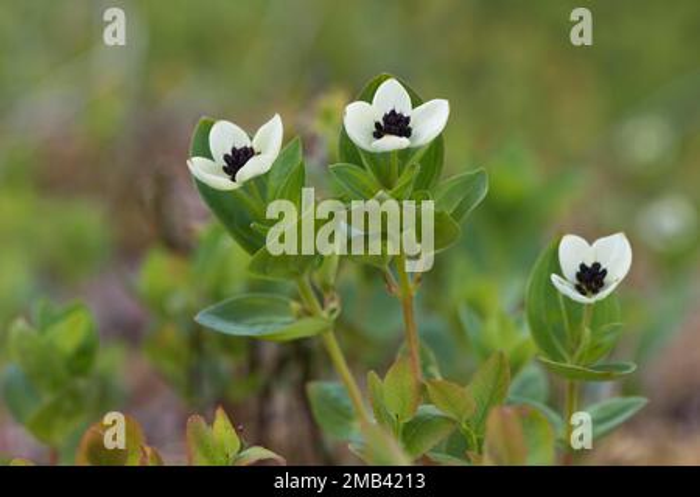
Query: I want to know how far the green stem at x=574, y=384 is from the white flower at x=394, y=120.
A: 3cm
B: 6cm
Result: B
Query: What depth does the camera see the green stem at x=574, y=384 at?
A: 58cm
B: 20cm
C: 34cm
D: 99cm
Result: C
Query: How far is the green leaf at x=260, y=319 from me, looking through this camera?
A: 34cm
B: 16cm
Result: A
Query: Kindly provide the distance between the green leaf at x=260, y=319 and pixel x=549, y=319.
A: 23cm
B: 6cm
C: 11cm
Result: B
